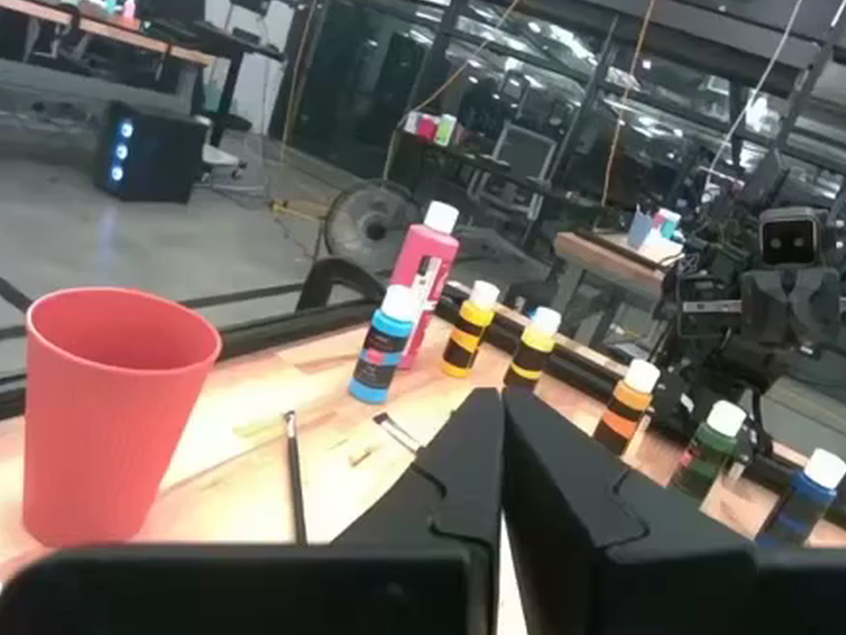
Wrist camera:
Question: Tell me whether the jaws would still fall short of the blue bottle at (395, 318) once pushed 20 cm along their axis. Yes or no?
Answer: yes

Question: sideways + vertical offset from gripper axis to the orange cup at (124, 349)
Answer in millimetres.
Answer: left by 168 mm / down by 69 mm

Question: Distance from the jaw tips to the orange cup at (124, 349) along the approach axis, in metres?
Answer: 0.175 m

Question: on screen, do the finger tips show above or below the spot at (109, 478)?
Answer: above

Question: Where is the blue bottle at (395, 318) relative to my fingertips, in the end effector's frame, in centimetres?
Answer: left by 5.8 cm / down by 13.5 cm / forward by 38.1 cm

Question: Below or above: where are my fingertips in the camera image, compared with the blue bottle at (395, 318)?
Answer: below

